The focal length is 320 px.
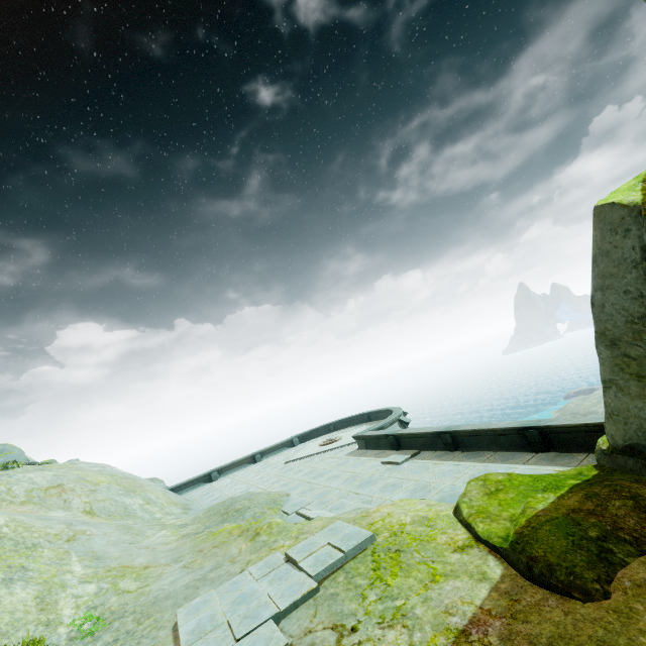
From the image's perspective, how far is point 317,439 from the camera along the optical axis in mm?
29297

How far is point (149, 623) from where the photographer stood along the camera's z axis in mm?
6957

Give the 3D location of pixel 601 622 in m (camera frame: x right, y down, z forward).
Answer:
(3.22, 3.46, 3.74)

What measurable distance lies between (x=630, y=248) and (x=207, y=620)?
10.6 metres

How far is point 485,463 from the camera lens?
36.2ft

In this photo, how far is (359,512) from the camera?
9.22 metres

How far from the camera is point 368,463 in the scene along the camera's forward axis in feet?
52.0

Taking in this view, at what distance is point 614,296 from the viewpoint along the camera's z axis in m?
6.50

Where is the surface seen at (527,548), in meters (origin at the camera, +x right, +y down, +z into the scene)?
(3.13, 3.45, 4.95)

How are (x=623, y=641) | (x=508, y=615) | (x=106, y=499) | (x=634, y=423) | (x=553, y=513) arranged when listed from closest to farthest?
(x=623, y=641) → (x=508, y=615) → (x=553, y=513) → (x=634, y=423) → (x=106, y=499)

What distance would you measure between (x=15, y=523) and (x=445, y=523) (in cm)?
1367

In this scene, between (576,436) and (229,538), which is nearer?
(576,436)

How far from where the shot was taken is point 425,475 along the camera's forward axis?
38.7ft

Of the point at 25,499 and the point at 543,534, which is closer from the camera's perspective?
the point at 543,534

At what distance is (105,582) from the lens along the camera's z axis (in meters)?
9.03

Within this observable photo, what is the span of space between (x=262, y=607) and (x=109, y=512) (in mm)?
14428

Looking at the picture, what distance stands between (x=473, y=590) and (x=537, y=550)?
3.71 feet

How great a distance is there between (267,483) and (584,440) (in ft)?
50.9

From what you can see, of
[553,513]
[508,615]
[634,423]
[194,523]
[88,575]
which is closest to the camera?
[508,615]

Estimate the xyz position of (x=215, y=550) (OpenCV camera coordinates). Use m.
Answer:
(-3.30, 6.98, 9.91)

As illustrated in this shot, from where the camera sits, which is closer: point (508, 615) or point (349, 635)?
point (508, 615)

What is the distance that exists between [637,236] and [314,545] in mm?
9080

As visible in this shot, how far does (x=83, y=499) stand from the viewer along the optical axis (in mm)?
16062
